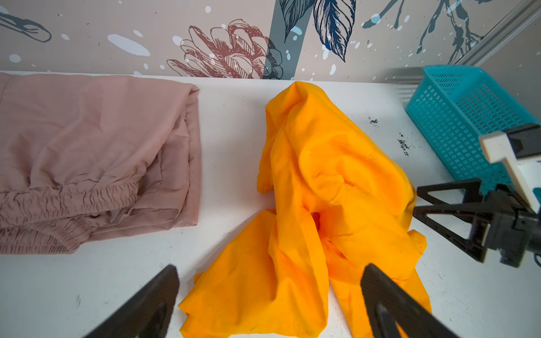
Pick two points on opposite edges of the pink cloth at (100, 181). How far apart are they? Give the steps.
Actual size ≈ 25.5 cm
Edge pixels: (100, 76), (100, 239)
Apparent size = 239 - 76 = 163 px
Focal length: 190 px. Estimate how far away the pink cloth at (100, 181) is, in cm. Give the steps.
Depth = focal length × actual size / apparent size = 190 × 25.5 / 163 = 29.7 cm
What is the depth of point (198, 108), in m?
0.39
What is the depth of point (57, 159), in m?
0.25
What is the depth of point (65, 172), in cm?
25.1
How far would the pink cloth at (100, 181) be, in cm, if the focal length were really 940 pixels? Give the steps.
Depth = focal length × actual size / apparent size = 940 × 25.5 / 163 = 147.1 cm
